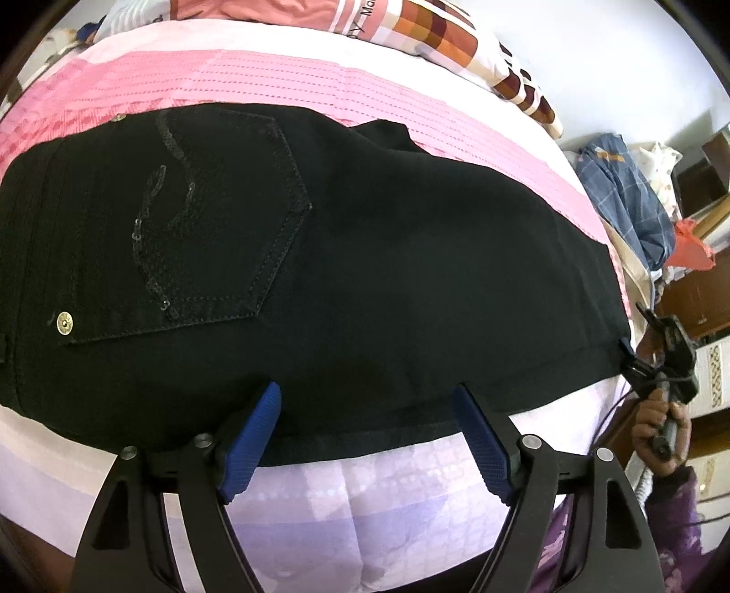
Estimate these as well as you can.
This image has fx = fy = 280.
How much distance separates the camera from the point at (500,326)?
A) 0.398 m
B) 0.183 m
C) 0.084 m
B)
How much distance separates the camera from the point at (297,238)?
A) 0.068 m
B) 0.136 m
B)
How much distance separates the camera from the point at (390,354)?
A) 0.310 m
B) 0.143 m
B)
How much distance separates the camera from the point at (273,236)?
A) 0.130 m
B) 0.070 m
A)
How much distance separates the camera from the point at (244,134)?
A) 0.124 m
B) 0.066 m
A)
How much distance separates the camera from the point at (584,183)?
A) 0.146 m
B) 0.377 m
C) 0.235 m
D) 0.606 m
D)
